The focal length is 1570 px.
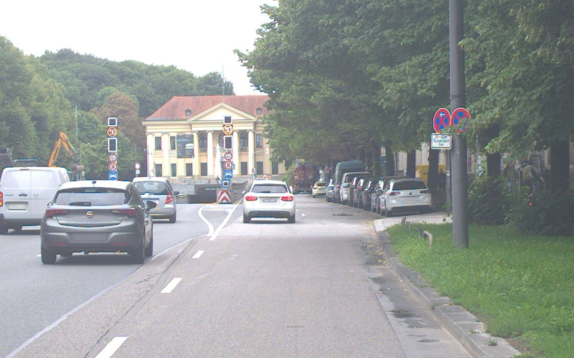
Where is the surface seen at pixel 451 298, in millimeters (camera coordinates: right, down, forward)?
(1912, 1387, 18204)

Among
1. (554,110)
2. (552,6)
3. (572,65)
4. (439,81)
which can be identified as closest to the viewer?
(552,6)

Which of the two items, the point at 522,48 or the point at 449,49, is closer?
the point at 522,48

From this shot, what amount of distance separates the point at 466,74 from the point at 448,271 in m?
8.31

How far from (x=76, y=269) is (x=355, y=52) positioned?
9.06m

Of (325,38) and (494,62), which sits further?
(325,38)

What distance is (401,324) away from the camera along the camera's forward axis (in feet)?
53.4

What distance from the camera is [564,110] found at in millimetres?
19892

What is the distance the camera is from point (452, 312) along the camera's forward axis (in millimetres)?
16423

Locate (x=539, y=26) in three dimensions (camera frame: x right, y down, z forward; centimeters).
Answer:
(267, -160, 1658)

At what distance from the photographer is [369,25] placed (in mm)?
32359

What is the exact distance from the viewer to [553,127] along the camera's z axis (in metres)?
19.5

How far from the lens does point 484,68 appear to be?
23.9m

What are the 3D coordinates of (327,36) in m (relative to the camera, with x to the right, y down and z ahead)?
(0.86, -2.99, 33.08)

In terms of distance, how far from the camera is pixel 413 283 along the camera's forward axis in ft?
74.1

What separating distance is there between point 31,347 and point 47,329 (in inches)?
55.6

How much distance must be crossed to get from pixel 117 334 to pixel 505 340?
3911 mm

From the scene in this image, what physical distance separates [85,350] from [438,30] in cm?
1655

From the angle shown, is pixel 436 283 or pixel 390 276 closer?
pixel 436 283

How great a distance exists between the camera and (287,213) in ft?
171

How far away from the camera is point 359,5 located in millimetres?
32404

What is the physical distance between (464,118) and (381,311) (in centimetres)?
738

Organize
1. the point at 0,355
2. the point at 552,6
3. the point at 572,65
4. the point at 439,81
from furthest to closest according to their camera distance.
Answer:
the point at 439,81 > the point at 572,65 > the point at 552,6 > the point at 0,355
